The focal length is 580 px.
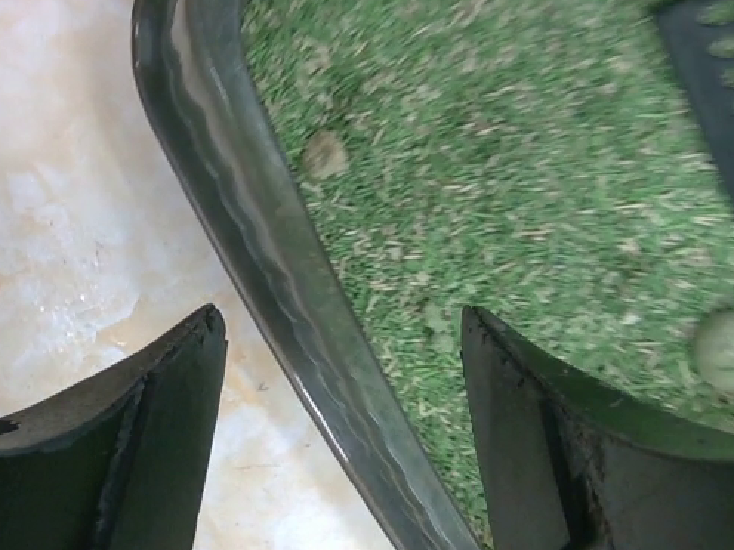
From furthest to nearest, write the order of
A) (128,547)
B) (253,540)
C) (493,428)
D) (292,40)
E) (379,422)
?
(253,540) > (292,40) > (379,422) > (493,428) > (128,547)

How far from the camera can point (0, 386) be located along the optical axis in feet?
0.823

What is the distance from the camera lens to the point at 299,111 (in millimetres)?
237

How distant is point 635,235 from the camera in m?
0.264

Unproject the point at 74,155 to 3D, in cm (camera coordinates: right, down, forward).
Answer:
(-12.6, -5.1, 24.1)

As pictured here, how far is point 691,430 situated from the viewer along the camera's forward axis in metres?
0.078

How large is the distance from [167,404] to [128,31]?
19.7 centimetres

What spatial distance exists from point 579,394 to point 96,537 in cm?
7.2

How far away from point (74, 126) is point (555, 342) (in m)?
0.234

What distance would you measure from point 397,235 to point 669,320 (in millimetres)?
136

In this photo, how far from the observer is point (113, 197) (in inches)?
9.70

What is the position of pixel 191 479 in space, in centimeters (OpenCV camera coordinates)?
(-3.6, 4.1, 11.7)

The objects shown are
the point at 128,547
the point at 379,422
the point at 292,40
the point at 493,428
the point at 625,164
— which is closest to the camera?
the point at 128,547

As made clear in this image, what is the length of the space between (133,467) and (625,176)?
0.240 meters

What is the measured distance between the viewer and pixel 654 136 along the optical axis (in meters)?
0.262

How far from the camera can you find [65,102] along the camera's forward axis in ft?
0.776

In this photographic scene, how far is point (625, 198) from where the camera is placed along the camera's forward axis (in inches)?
10.21

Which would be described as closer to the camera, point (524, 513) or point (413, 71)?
point (524, 513)

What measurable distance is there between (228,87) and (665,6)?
212mm

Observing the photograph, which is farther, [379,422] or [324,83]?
[324,83]

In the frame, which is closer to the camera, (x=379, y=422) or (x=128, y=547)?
(x=128, y=547)

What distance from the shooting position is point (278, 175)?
0.508ft

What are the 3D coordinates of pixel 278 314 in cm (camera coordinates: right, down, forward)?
(-3.1, 1.4, 20.3)
